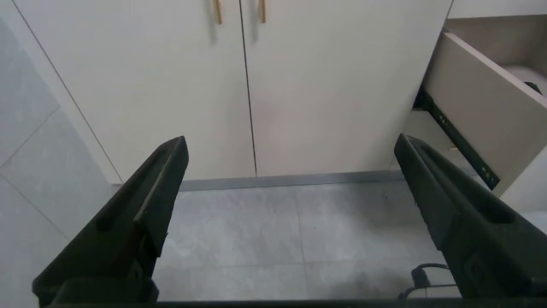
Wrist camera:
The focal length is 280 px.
distance camera to pixel [158, 22]:
51 centimetres
distance camera to pixel [307, 130]:
72 centimetres
distance camera to pixel [16, 113]:
53 centimetres
distance camera to pixel [309, 26]:
53 centimetres
distance camera to pixel [531, 120]:
39 centimetres
